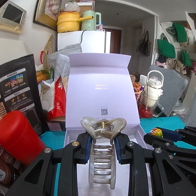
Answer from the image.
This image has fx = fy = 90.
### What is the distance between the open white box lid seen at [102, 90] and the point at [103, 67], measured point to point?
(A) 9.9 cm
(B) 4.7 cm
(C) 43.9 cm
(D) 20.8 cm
(A)

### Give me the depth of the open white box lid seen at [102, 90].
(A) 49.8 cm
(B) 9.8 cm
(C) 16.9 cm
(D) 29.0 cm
(D)

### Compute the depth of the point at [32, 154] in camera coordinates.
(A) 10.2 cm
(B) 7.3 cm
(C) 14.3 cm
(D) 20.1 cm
(C)

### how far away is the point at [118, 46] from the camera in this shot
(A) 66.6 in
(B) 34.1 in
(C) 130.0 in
(C)

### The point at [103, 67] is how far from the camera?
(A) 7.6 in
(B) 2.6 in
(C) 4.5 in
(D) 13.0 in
(D)

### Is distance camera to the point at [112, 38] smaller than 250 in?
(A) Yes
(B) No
(A)

